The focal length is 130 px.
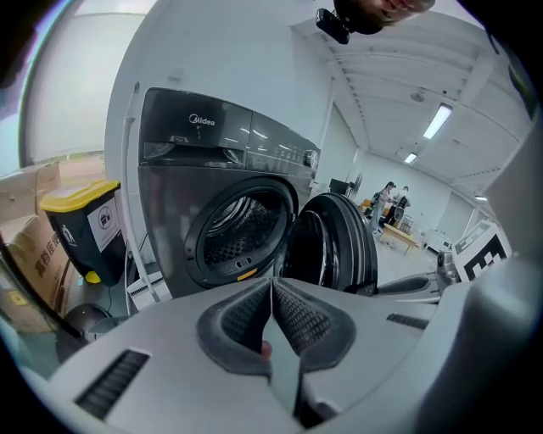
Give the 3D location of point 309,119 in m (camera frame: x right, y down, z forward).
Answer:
(0.536, -1.326, 1.495)

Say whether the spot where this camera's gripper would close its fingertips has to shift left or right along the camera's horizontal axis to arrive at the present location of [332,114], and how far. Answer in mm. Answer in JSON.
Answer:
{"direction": "right", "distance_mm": 1261}

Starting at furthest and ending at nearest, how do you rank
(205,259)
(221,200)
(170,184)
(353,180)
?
(353,180)
(205,259)
(221,200)
(170,184)

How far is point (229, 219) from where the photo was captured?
2.071ft

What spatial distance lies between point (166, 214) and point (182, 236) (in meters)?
0.068

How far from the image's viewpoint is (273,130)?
0.978 feet

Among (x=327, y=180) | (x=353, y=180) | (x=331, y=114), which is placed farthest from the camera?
(x=353, y=180)

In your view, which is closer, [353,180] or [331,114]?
[331,114]

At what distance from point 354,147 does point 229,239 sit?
5260 mm

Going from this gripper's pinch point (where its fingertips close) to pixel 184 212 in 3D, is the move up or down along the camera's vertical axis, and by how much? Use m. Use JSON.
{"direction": "up", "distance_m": 0.061}

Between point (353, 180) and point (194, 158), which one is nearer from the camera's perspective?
point (194, 158)

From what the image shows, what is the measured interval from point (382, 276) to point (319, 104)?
9.234ft

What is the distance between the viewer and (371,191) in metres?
4.689

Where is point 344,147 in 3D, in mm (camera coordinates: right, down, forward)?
(2110, -1975, 3137)

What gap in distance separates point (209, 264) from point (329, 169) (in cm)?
336.3

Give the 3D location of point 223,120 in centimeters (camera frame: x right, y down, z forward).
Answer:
(-9.3, -18.9, 21.3)

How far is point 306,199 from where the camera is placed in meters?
0.593

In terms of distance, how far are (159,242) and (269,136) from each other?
1.192ft

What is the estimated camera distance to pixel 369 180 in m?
4.657

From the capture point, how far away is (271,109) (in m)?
1.057

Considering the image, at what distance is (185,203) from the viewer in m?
0.238

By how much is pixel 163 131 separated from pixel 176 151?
0.042 metres

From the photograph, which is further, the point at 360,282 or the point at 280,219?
the point at 280,219

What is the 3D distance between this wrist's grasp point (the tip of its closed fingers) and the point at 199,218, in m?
0.247

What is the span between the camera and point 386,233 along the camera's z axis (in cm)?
269.8

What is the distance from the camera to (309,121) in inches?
59.34

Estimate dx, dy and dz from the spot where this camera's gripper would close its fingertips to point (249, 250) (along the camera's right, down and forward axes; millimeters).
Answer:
(-110, 113, 486)
